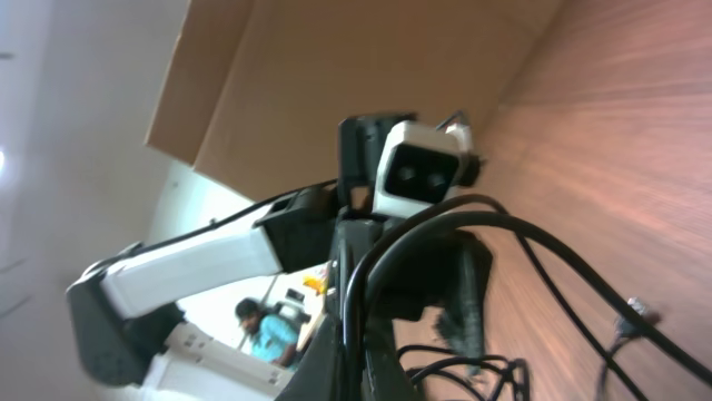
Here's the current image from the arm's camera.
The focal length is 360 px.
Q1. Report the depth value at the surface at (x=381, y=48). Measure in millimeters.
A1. Approximately 826 mm

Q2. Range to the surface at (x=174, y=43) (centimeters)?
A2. Approximately 218 cm

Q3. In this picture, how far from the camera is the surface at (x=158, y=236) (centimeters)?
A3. Approximately 250 cm

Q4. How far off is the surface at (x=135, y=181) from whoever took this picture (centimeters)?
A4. Approximately 244 cm

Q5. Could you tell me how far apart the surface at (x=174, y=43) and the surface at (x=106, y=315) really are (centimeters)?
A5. Approximately 228 cm

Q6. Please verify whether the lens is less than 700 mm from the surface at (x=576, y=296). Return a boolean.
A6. True

